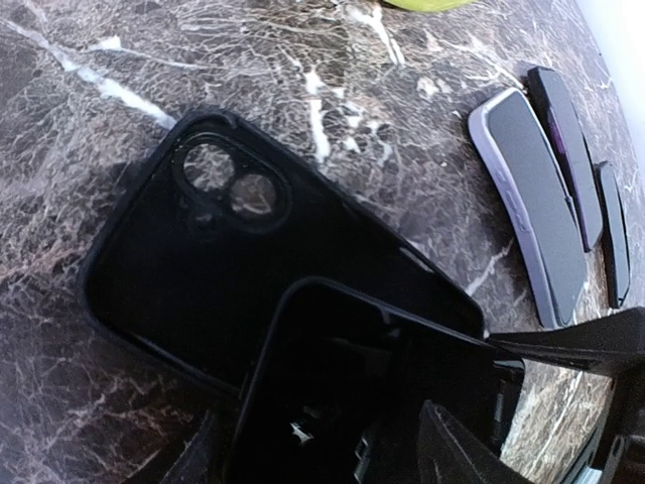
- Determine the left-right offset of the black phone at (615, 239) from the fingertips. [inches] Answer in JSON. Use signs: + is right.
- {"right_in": 11.7}
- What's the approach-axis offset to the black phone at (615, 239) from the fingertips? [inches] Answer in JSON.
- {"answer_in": 6.8}
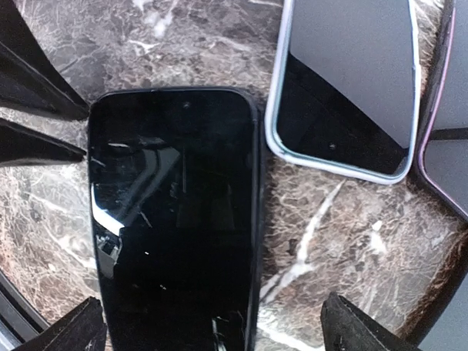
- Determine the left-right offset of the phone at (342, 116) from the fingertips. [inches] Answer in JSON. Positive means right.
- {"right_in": 2.2}
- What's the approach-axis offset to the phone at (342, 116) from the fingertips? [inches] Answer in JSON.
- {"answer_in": 1.8}
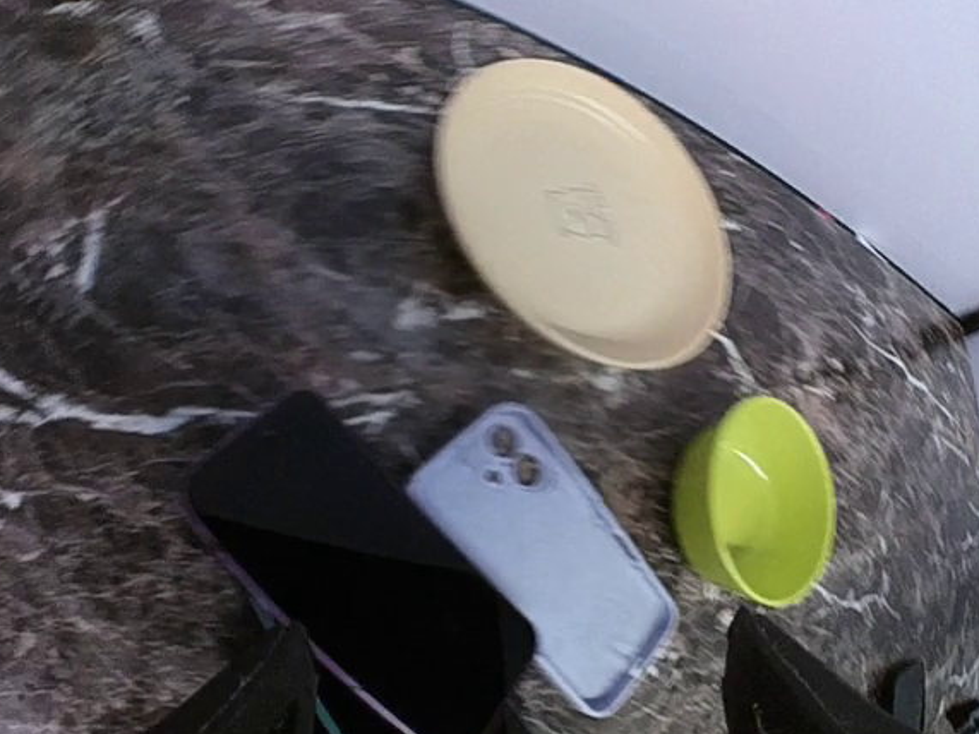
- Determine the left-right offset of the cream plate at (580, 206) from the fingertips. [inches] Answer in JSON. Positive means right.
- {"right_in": 1.5}
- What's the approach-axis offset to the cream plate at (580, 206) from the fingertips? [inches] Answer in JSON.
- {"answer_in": 11.1}
